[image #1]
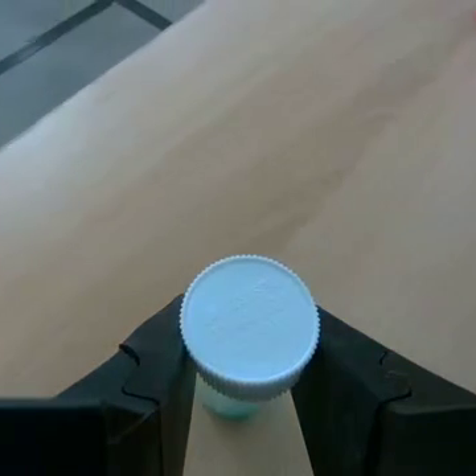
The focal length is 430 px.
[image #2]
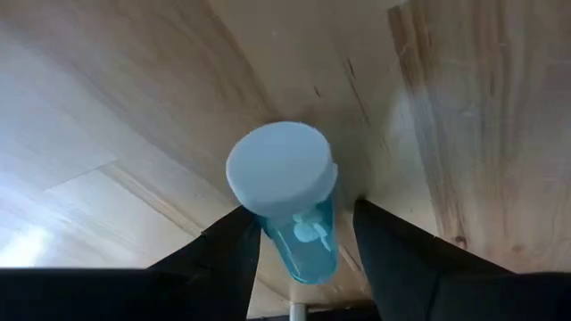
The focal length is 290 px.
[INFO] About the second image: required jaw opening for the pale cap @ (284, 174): 2.9 centimetres
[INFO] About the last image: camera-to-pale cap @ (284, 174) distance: 7.9 centimetres
